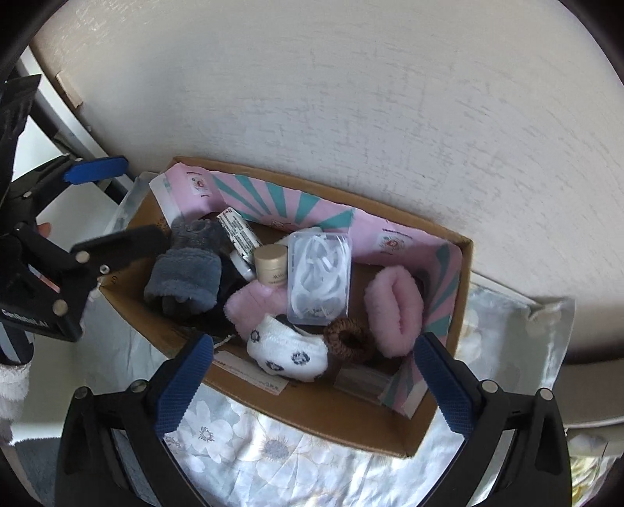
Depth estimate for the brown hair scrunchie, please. 18.7 centimeters.
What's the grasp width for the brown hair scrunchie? About 3.2 centimeters.
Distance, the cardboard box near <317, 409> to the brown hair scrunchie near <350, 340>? About 6.3 centimeters, straight-line.
